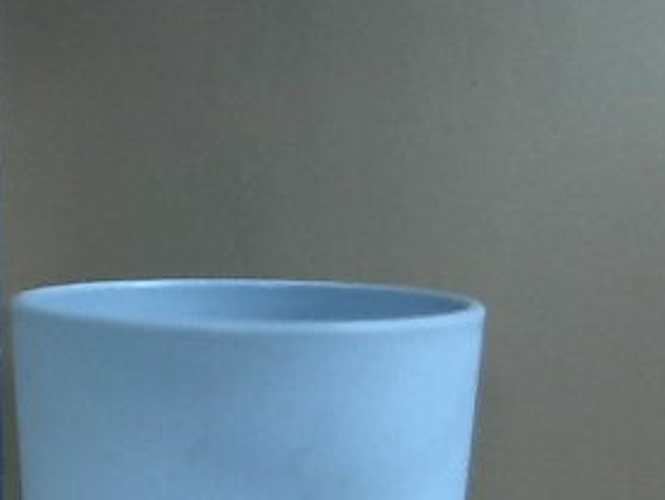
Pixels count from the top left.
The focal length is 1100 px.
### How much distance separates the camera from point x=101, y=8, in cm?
Close to 22 centimeters.

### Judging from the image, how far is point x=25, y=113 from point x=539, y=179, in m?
Estimated: 0.11 meters.

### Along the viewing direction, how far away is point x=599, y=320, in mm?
It's roughly 257 millimeters from the lens.

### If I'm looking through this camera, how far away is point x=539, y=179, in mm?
The depth is 248 millimeters.

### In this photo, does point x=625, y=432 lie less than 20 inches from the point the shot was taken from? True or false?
True.

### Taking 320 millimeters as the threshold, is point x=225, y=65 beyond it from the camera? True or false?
False.

